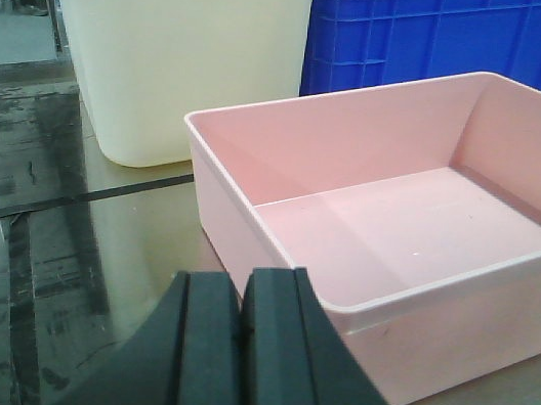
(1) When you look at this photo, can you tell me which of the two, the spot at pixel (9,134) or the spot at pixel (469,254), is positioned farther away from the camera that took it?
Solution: spot at pixel (9,134)
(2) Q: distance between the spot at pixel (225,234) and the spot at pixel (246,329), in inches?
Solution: 10.7
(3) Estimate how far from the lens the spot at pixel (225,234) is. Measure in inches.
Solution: 14.3
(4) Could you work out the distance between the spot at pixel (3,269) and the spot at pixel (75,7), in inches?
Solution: 9.1
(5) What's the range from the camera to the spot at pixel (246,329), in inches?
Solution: 3.7
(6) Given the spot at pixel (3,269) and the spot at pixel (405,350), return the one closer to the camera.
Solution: spot at pixel (405,350)
